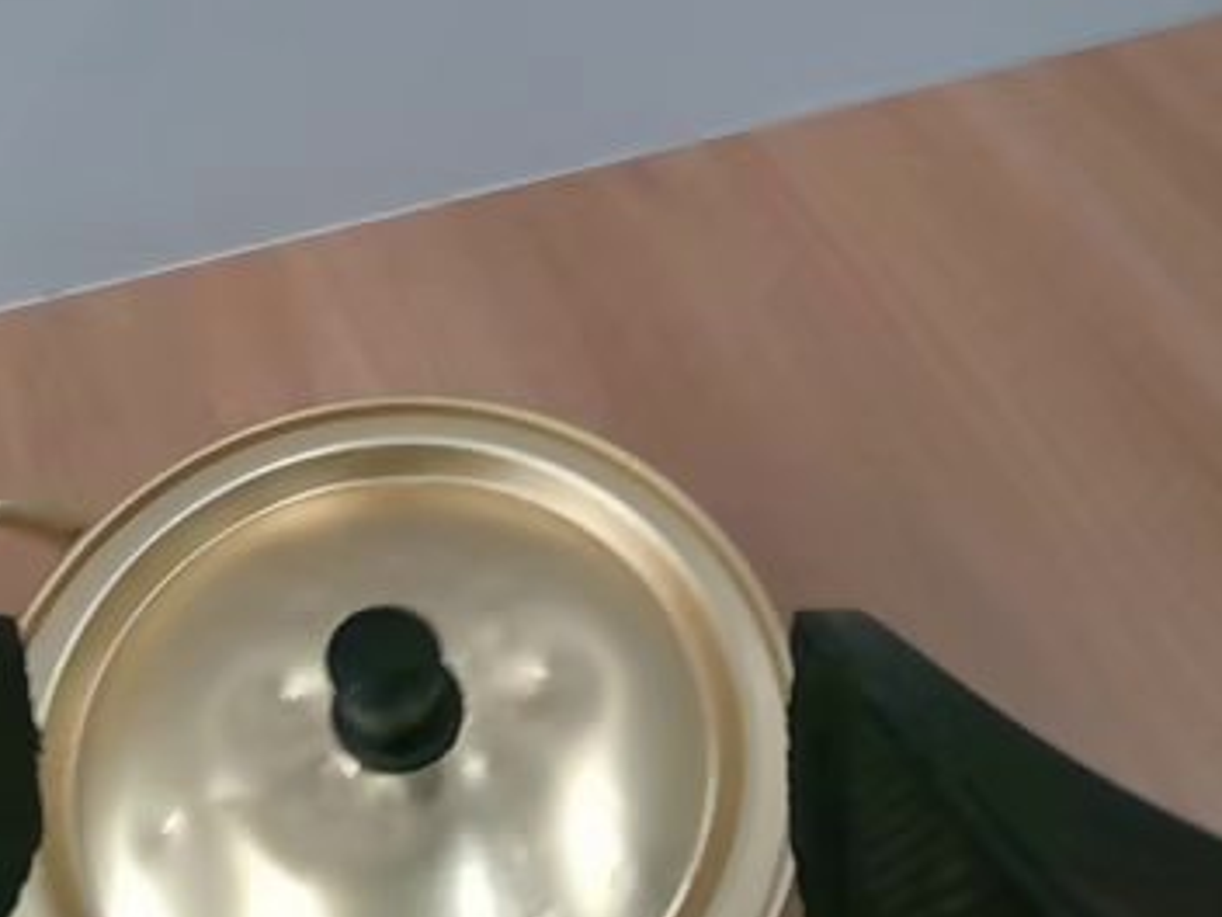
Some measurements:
1. After a vertical flip (top swapped with bottom), which half of the image would the lid @ (414, 863) be in, right or left?
left
2. Working up from the photo's lower edge, would the short black knob @ (400, 706) be met sooner than the lid @ (414, 863)?
no
3. Which side of centre, left or right, is the only one the short black knob @ (400, 706) is absent from?
right
